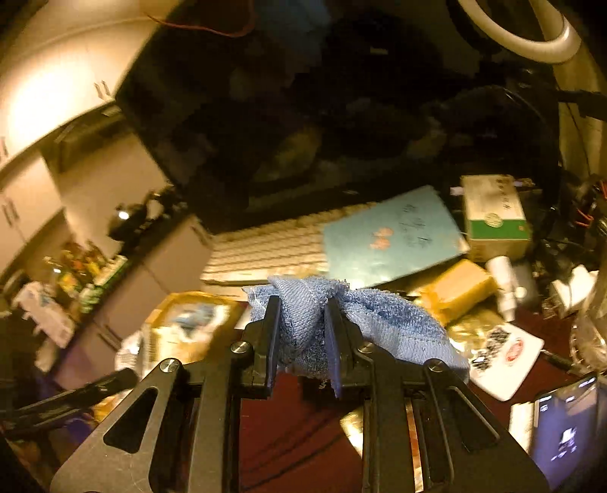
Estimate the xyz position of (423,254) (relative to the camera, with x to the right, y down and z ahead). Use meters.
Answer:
(0.137, 0.008, 0.232)

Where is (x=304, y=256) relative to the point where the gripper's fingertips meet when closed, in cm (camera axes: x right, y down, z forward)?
(0.6, -2.3, 21.2)

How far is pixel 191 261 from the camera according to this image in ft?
4.124

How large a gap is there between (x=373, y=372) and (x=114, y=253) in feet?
5.126

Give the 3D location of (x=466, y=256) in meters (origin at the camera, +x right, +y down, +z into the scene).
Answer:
(0.180, 0.009, 0.204)

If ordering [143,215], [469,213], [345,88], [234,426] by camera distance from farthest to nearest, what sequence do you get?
[143,215] > [345,88] > [469,213] > [234,426]

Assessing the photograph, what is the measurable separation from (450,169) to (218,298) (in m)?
0.392

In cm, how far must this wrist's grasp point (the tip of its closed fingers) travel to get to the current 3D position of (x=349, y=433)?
12.5

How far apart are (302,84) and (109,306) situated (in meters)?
1.111

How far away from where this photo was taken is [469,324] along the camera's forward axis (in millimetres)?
168

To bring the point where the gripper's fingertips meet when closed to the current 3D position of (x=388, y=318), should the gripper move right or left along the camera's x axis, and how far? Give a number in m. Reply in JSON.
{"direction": "right", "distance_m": 0.045}

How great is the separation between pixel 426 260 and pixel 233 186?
33.9cm

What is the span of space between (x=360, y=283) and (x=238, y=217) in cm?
30.0

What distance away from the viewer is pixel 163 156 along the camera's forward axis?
0.400 m

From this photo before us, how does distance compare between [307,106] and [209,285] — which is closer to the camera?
[307,106]

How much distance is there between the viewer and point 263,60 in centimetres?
23.5

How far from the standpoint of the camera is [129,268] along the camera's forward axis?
89.2cm

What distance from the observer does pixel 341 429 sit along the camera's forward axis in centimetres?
15.3

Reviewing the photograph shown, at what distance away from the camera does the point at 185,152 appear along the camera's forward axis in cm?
37.5

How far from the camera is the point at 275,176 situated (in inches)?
14.35

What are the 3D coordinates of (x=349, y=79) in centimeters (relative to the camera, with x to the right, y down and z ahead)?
(6.3, -21.3, 23.3)

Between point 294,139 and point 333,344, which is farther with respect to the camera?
point 294,139

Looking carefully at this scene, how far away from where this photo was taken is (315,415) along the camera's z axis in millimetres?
175

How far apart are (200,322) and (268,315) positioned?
25.4cm

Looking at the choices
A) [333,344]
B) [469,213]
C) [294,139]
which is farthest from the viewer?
[294,139]

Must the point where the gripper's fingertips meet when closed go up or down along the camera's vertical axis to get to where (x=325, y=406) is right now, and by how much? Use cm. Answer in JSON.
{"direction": "down", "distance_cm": 11.2}
